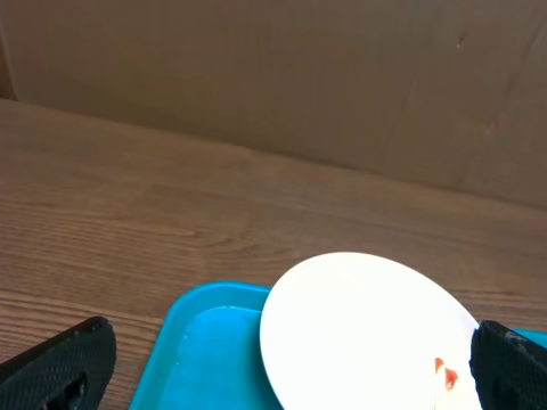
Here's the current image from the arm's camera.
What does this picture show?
It shows a white rounded object over a blue tray on a wooden surface, with dark gripper fingers at the edges.
What's the depth of the spot at pixel <481, 280> in this frame?
From the lens, the spot at pixel <481, 280> is about 0.410m away.
In terms of distance to the camera, which is greater: the tray at pixel <206, 341> or the spot at pixel <152, 112>?
Of the tray at pixel <206, 341> and the spot at pixel <152, 112>, the one with the larger depth is the spot at pixel <152, 112>.
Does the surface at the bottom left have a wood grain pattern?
Yes, it does.
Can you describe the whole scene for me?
A white, rounded, plate-like object with a small red-orange mark near its right side rests over a blue tray on a brown wood-grain surface. Dark gripper fingers reach in from the lower left and right edges, and a plain brown panel stands behind.
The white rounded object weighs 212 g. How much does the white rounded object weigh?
212 g
distance the spot at pixel <418, 379> and the tray at pixel <206, 341>
The Euclidean distance from the spot at pixel <418, 379> to the tray at pixel <206, 341> measures 0.163m.
Under 0.5m from the camera, the spot at pixel <108, 312>?
yes
